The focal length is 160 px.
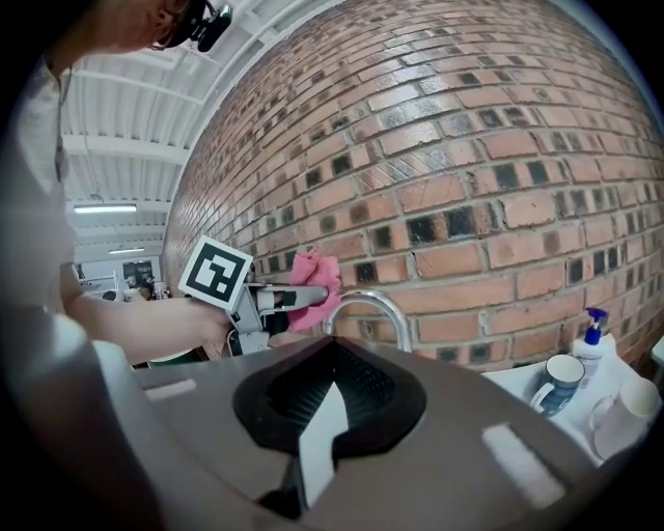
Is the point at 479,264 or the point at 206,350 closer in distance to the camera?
the point at 479,264

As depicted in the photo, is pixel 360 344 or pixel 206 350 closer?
pixel 360 344

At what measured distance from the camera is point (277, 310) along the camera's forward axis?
0.192m

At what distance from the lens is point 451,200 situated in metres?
0.218

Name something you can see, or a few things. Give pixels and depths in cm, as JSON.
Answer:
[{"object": "spout", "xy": [396, 317], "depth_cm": 20.9}, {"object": "cloth", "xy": [311, 278], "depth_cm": 24.4}]

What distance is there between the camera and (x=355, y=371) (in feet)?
0.265

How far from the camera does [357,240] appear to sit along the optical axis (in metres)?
0.313

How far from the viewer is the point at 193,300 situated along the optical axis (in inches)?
5.45

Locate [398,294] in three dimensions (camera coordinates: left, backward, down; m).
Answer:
(-0.122, -0.281, 0.060)

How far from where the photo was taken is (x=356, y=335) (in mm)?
334

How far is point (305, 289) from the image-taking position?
21.4 centimetres

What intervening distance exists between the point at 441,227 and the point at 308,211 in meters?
0.286

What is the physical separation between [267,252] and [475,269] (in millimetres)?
511

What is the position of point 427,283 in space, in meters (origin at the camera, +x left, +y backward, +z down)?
(-0.166, -0.252, 0.038)

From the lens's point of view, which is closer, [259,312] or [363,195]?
[259,312]

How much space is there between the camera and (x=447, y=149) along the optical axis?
0.206 metres

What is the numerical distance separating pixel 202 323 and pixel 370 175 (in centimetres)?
35.8

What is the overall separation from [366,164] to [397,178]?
0.239 ft
